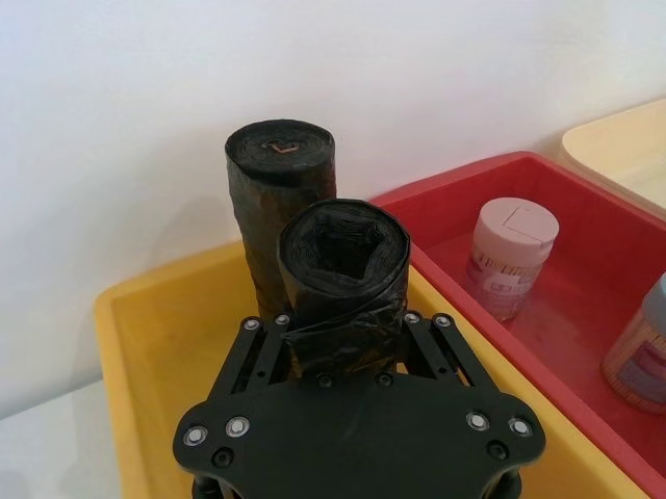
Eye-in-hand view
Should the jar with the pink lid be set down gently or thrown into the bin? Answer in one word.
Gently
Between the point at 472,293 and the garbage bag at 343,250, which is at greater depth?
The point at 472,293.
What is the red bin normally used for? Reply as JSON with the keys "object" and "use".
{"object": "red bin", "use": "storing or sorting items"}
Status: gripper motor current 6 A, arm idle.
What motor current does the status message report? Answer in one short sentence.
The reported gripper motor current is 6 A.
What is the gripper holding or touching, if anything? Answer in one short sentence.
The gripper is holding a black roll of thin plastic.
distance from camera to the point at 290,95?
24.5 cm.
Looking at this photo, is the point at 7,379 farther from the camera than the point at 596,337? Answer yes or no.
No.
